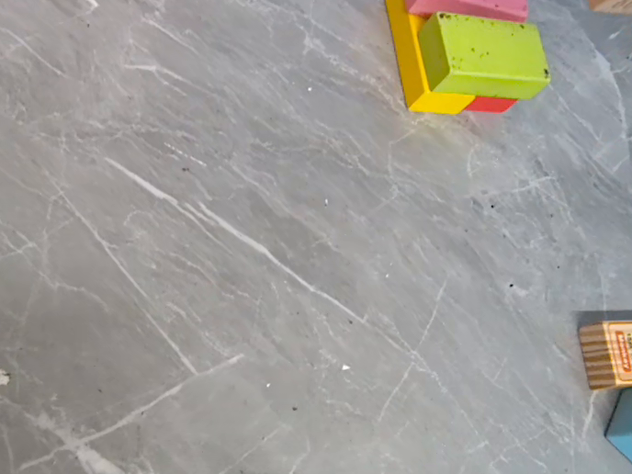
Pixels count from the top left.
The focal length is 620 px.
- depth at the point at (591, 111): 388 millimetres.
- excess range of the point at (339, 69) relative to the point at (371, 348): 48 millimetres.
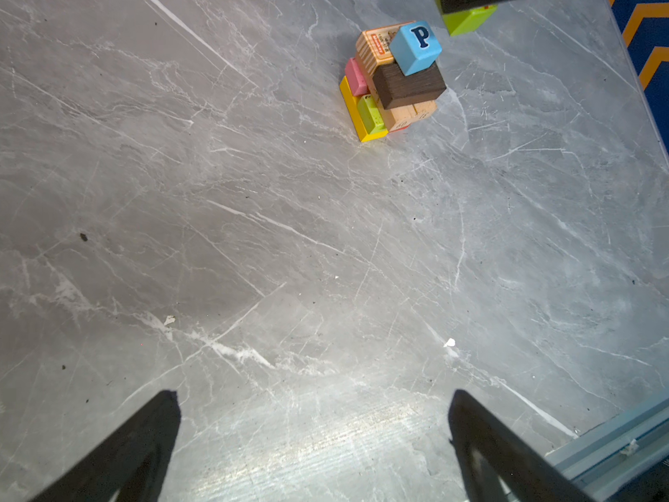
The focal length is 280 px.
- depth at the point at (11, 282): 173 millimetres.
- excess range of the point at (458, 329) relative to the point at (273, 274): 52 millimetres.
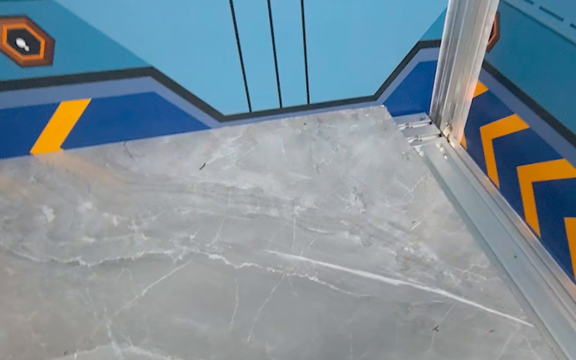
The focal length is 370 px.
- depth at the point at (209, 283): 319 millimetres.
